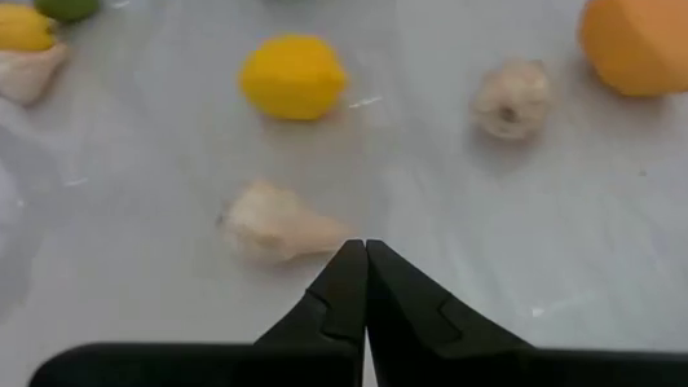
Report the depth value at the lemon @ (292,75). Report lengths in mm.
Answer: 241 mm
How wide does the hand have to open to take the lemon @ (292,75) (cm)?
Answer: 6.4 cm
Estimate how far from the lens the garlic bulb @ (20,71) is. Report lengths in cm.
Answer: 31.2 cm
